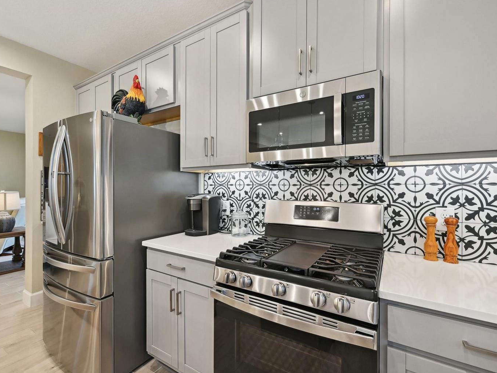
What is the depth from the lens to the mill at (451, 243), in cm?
120.6
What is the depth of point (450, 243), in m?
1.173
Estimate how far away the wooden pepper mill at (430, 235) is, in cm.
124.9
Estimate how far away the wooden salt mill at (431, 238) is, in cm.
124.9
